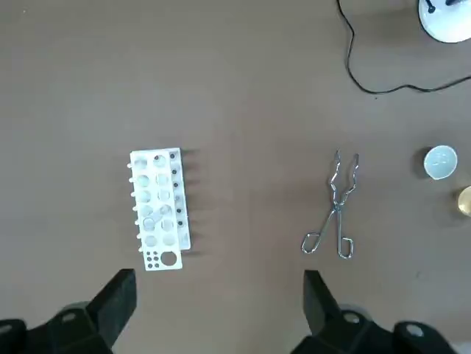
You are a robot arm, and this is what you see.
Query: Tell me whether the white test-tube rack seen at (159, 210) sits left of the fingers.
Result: yes
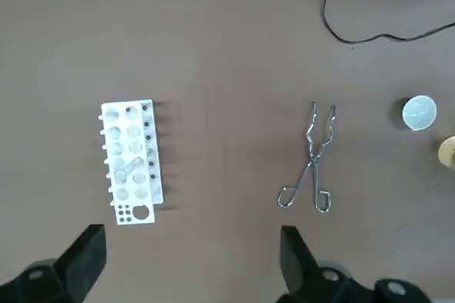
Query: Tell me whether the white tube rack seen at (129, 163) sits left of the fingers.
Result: yes
